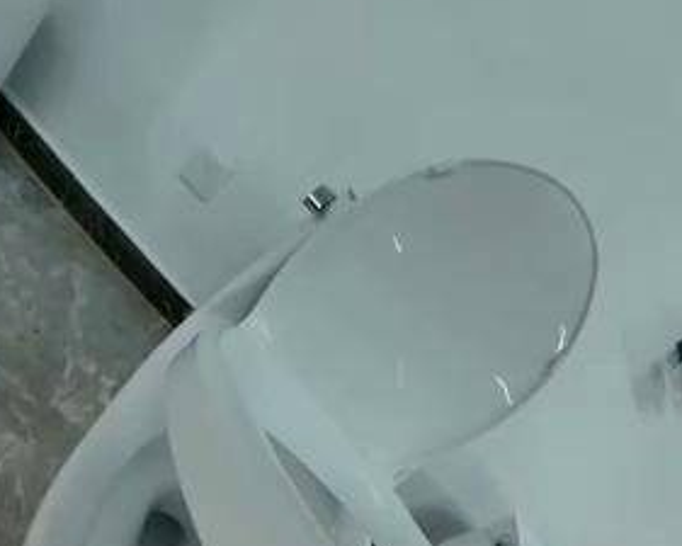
[request] Report the depth value at the spot at pixel (251, 124). Give it in cm.
[reply] 72.2 cm.
[request] Tell me the distance between the camera and the spot at pixel (37, 435). Give it in cm.
[reply] 45.3 cm.
[request] Looking at this photo, what's the depth of the spot at pixel (484, 314), in cm?
[reply] 43.4 cm.
[request] Work out whether the spot at pixel (251, 311) or the spot at pixel (506, 144) is the more distant one.
[reply] The spot at pixel (506, 144).
[request] From where the camera is, is the spot at pixel (425, 61) the more distant one compared to the spot at pixel (297, 285)? (yes/no)
[reply] Yes.
[request] Give the 3D distance separating the spot at pixel (425, 61) and the spot at pixel (251, 124). Give it in cm.
[reply] 33.7 cm.
